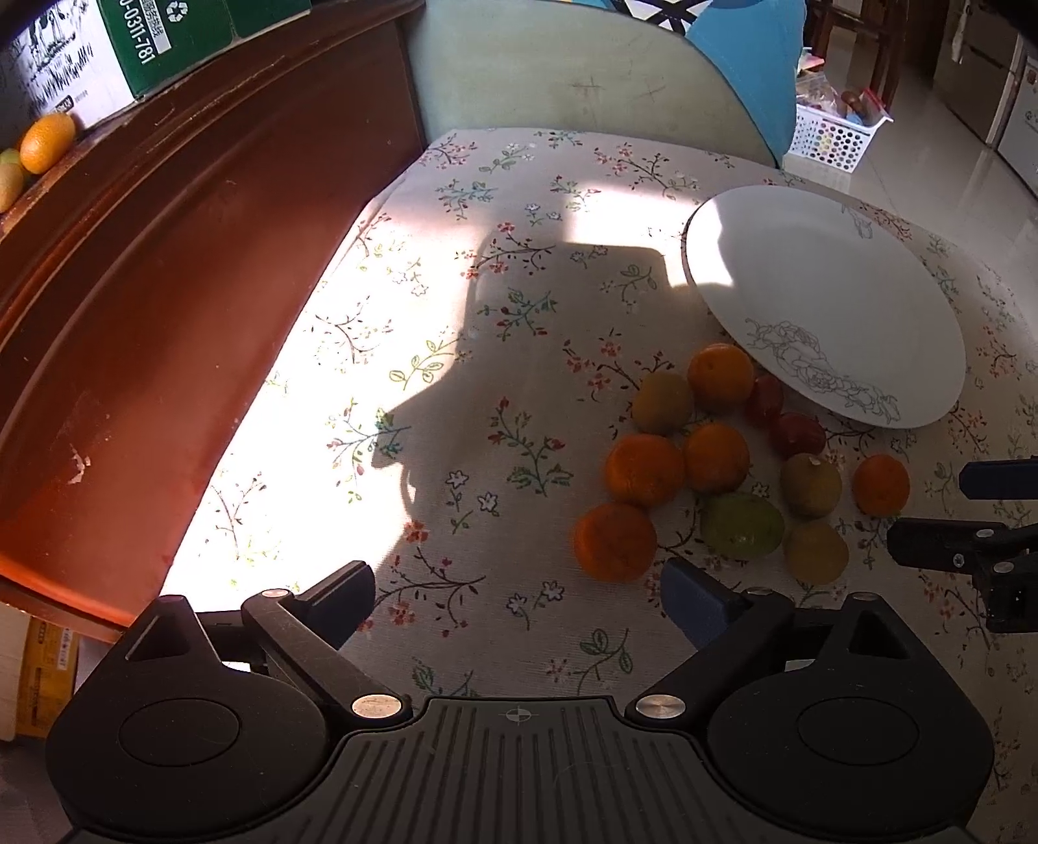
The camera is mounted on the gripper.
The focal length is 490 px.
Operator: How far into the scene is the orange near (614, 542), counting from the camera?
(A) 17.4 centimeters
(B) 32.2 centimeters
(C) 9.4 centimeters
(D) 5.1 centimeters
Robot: (A)
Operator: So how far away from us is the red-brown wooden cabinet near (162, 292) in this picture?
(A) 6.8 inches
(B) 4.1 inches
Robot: (A)
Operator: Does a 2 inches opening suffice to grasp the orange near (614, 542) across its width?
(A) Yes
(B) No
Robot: (A)
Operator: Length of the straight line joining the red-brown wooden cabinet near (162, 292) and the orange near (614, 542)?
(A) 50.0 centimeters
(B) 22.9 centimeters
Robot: (B)
